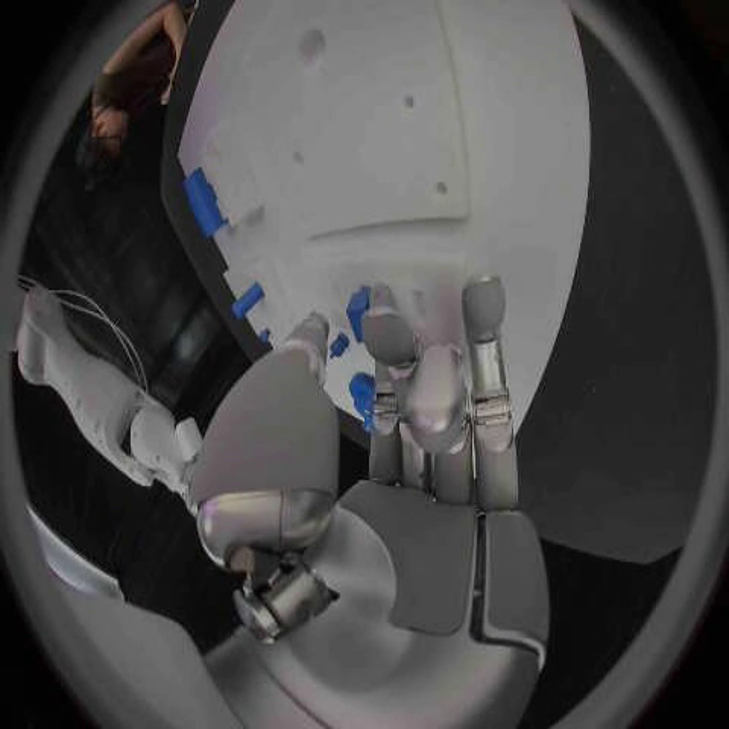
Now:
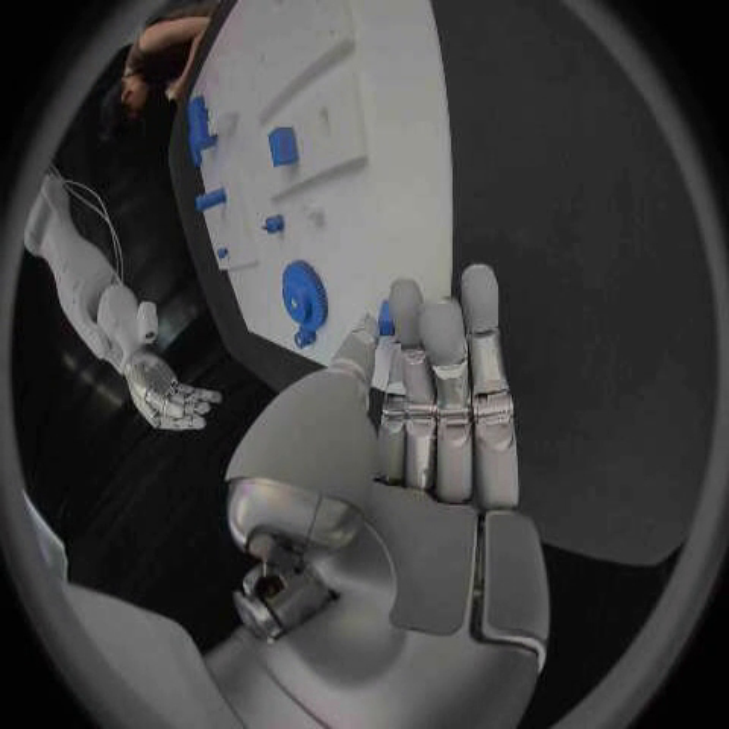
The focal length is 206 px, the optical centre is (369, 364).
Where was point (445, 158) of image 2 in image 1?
[540, 367]
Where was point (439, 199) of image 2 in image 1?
[524, 389]
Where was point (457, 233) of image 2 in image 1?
[531, 408]
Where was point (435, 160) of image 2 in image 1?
[530, 365]
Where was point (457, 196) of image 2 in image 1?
[539, 389]
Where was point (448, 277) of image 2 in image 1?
[516, 427]
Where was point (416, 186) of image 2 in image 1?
[507, 375]
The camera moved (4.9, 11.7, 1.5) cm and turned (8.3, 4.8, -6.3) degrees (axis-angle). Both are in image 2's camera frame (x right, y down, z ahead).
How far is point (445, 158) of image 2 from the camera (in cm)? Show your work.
Same point in image 1: (540, 367)
Lens distortion: too large to triangulate
Estimated depth ~ 8.8 cm
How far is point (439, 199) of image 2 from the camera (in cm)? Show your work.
Same point in image 1: (524, 389)
Lens distortion: too large to triangulate
Estimated depth ~ 10.1 cm
